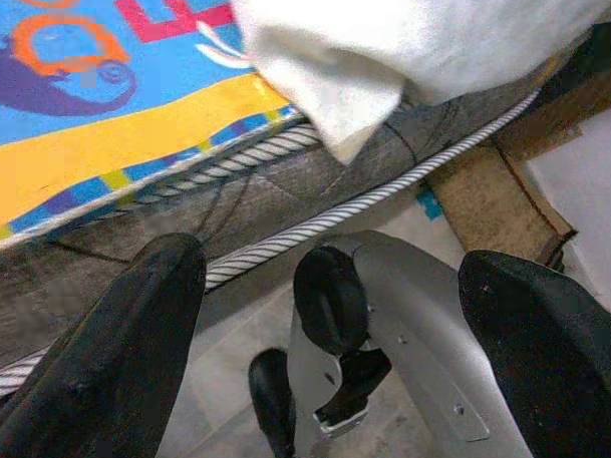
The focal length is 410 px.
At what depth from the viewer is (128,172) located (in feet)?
0.469

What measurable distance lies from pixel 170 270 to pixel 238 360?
568 mm

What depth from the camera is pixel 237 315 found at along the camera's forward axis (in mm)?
627

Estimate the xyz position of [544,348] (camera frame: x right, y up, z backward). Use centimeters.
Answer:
(4.1, -2.1, -7.1)

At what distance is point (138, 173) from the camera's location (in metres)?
0.144

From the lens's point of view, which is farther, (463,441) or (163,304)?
(463,441)

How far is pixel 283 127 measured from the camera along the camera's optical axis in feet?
0.586

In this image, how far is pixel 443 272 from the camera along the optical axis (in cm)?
26.9

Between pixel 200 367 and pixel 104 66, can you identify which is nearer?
pixel 104 66

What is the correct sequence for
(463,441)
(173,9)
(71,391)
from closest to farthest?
(71,391)
(173,9)
(463,441)

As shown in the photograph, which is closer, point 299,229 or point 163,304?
point 163,304

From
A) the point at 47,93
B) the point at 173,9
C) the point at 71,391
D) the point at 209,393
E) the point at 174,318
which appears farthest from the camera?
the point at 209,393

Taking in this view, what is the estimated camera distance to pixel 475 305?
96 millimetres

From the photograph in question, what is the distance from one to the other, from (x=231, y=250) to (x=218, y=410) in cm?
44.6

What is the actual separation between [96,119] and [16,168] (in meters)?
0.030

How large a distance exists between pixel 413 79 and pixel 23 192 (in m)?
0.145

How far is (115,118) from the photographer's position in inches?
5.80

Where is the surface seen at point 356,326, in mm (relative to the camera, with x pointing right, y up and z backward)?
(37, -71, -300)

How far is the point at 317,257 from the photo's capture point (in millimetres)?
320

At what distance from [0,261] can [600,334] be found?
0.520 feet

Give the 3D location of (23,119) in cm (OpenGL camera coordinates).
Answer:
(-9.2, 3.6, -13.5)

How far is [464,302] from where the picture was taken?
0.337ft

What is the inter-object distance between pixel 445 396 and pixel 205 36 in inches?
8.61
